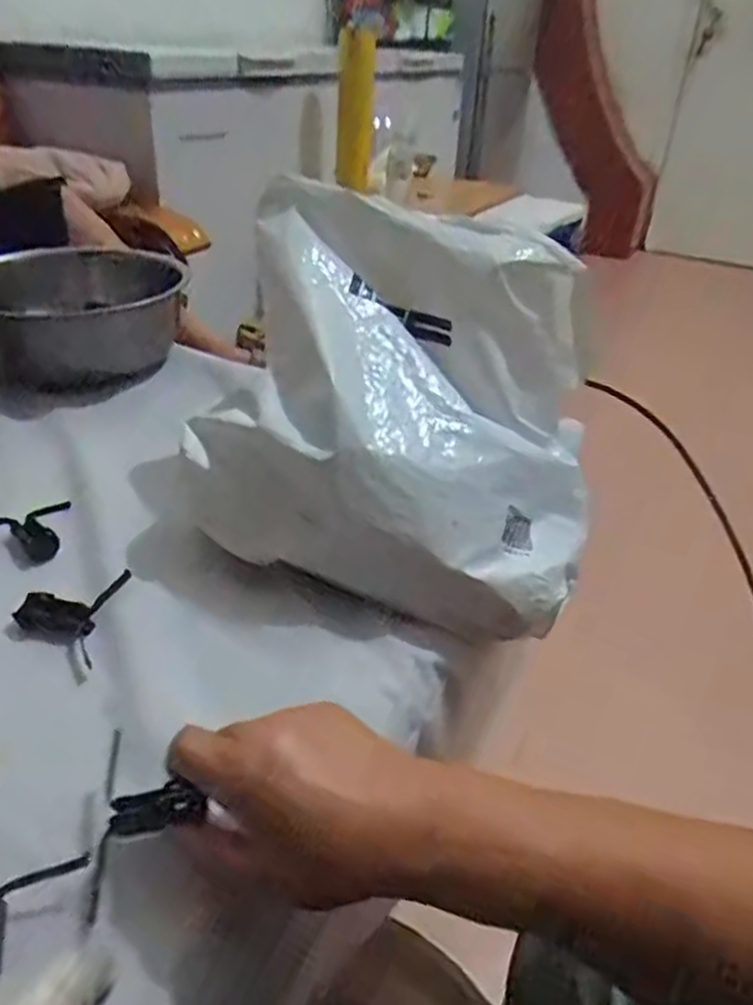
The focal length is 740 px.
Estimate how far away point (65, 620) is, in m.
0.450
